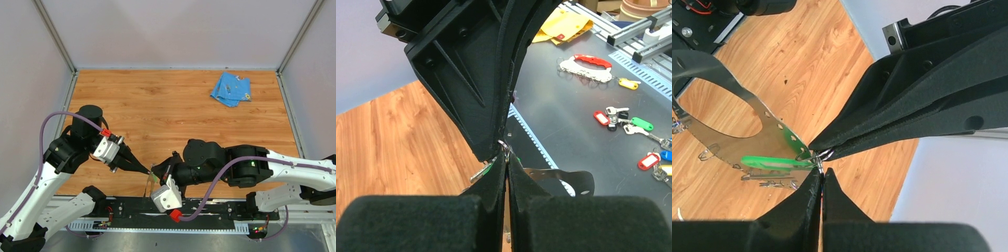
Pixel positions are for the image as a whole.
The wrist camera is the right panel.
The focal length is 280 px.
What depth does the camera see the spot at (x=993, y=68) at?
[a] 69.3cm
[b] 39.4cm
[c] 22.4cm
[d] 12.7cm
d
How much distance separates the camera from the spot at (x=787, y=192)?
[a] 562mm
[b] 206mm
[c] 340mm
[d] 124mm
a
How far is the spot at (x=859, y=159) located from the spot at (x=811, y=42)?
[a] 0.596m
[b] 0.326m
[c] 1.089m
b
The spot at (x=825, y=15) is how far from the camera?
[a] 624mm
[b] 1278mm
a
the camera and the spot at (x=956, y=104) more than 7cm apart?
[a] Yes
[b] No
a
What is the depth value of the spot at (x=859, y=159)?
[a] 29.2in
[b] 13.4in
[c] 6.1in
a
